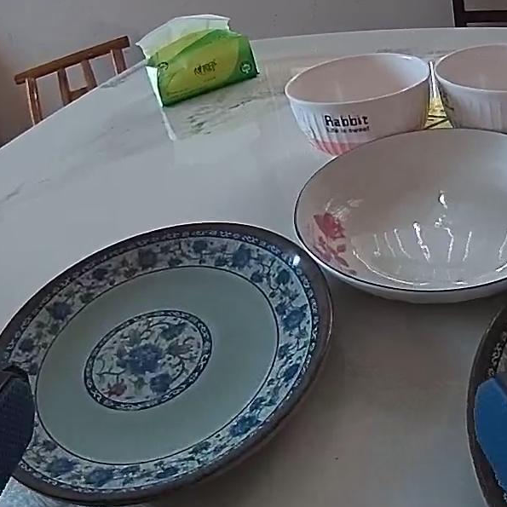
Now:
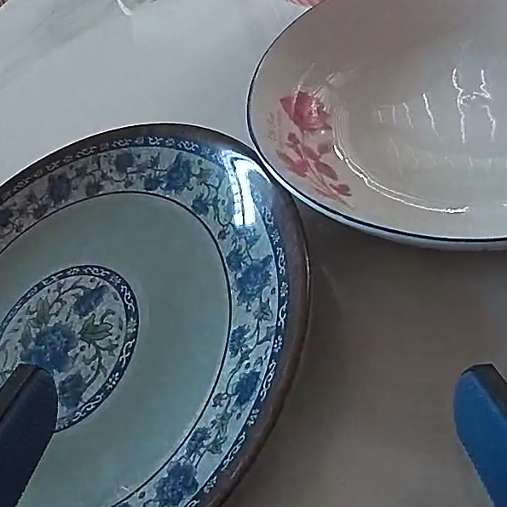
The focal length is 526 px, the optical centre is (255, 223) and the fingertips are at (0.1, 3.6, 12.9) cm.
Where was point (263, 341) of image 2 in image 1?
[301, 349]
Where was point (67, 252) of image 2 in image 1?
[154, 301]
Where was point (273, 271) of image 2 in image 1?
[308, 312]
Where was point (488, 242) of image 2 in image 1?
[437, 292]
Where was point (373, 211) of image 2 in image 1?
[371, 282]
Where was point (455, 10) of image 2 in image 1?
[436, 165]
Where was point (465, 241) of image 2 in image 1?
[424, 291]
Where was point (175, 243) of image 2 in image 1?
[237, 299]
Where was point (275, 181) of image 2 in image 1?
[313, 261]
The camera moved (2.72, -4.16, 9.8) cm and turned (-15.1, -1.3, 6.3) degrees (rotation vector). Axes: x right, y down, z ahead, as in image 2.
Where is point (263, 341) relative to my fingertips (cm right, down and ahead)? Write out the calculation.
Match in image 1: (301, 349)
Lens distortion: small
Without the rotation = (301, 349) rotated by (15.1, 1.3, -6.3) degrees = (317, 202)
Parallax in y = 202 - 341 = -139 px
Pixels from centre = 202 - 223 = -21 px
Depth = (focal length · move down - pixels from centre · move ahead) / parallax = (526 · (-4.16) - (-21) · 9.8) / (-139) = (-2188.16 - (-205.8)) / (-139) = -1982.36 / (-139) = 14.3 cm
Right of the camera = (x - centre x) · depth / focal length = (263 - 255) · 14.3 / 526 = 0.2 cm
Down from the camera = (y - centre y) · depth / focal length = (341 - 223) · 14.3 / 526 = 3.2 cm
From the fingertips = (right, down, depth) - fingertips = (0.2, 3.2, 14.3) - (0.1, 3.6, 12.9) = (0.1, -0.4, 1.4) cm
Between the fingers? maybe
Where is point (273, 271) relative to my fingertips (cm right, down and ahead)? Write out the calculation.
Match in image 1: (308, 312)
Lens distortion: small
Without the rotation = (308, 312) rotated by (15.1, 1.3, -6.3) degrees = (321, 166)
Parallax in y = 166 - 271 = -105 px
Pixels from centre = 166 - 223 = -57 px
Depth = (focal length · move down - pixels from centre · move ahead) / parallax = (526 · (-4.16) - (-57) · 9.8) / (-105) = (-2188.16 - (-558.6)) / (-105) = -1629.56 / (-105) = 15.5 cm
Right of the camera = (x - centre x) · depth / focal length = (273 - 255) · 15.5 / 526 = 0.5 cm
Down from the camera = (y - centre y) · depth / focal length = (271 - 223) · 15.5 / 526 = 1.4 cm
From the fingertips = (right, down, depth) - fingertips = (0.5, 1.4, 15.5) - (0.1, 3.6, 12.9) = (0.4, -2.2, 2.6) cm
Between the fingers? no
